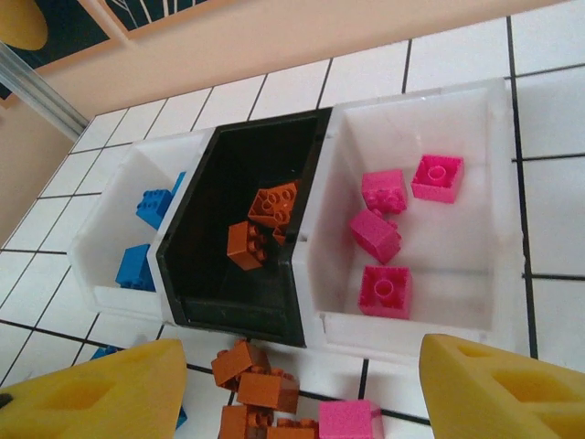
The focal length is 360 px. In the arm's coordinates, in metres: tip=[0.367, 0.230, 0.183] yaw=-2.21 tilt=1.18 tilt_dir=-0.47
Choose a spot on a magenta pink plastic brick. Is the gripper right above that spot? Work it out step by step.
Magenta pink plastic brick: at (344, 420)
Spot straight below the gripper: below the image
Error right in the image ≈ -0.033 m
Error up in the image ≈ 0.011 m
Image right, in the arm's axes = (cos(yaw), sin(yaw)) = (cos(-2.21), sin(-2.21)) = (-0.597, -0.803)
Image up, in the arm's axes = (-sin(yaw), cos(yaw)) = (0.803, -0.597)
Move = error right × image right + error up × image up = -0.033 × (-0.597, -0.803) + 0.011 × (0.803, -0.597) = (0.029, 0.020) m
New position = tip + move = (0.367, 0.230) + (0.029, 0.020) = (0.396, 0.250) m
Length of the move = √(0.029² + 0.020²) = 0.035 m
Lined up (within 0.02 m)? 0.035 ≥ 0.02, so no
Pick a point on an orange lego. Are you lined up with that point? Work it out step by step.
Orange lego: at (234, 361)
Spot straight below the gripper: below the image
Error right in the image ≈ -0.109 m
Error up in the image ≈ 0.054 m
Image right, in the arm's axes = (cos(yaw), sin(yaw)) = (cos(-2.21), sin(-2.21)) = (-0.597, -0.803)
Image up, in the arm's axes = (-sin(yaw), cos(yaw)) = (0.803, -0.597)
Move = error right × image right + error up × image up = -0.109 × (-0.597, -0.803) + 0.054 × (0.803, -0.597) = (0.108, 0.055) m
New position = tip + move = (0.367, 0.230) + (0.108, 0.055) = (0.475, 0.285) m
Length of the move = √(0.108² + 0.055²) = 0.121 m
Lined up (within 0.02 m)? 0.121 ≥ 0.02, so no
